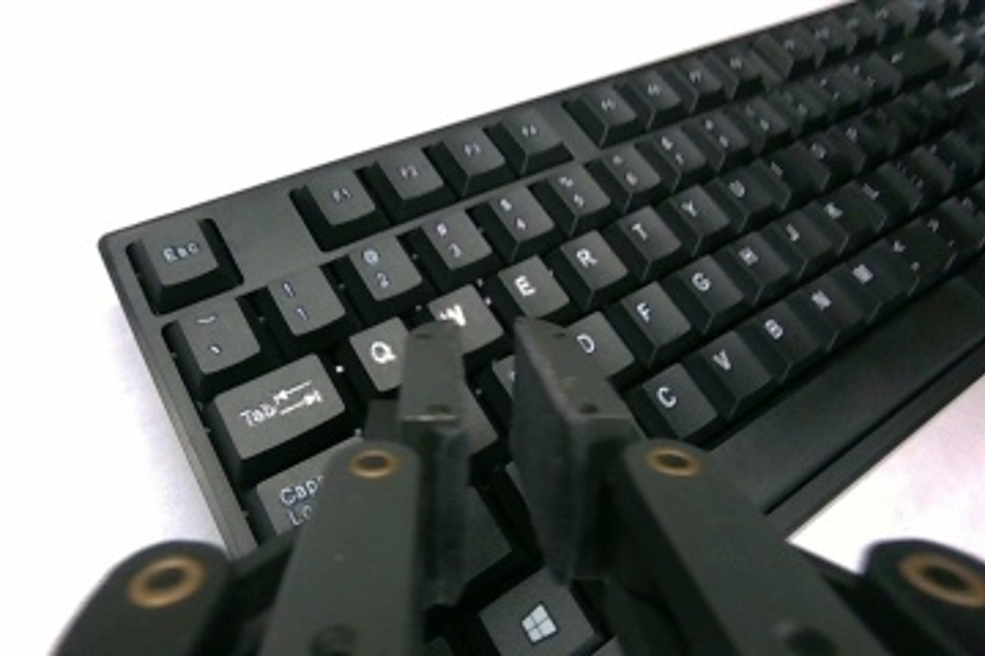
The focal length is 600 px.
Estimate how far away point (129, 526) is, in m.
0.119
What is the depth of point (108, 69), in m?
0.178
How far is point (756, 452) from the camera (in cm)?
13.0
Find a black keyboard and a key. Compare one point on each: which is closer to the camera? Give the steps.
Black keyboard: pixel (737, 209), depth ≈ 16.3 cm
Key: pixel (277, 416), depth ≈ 11.4 cm
Comparison: 11.4 < 16.3
Closer to the camera: key
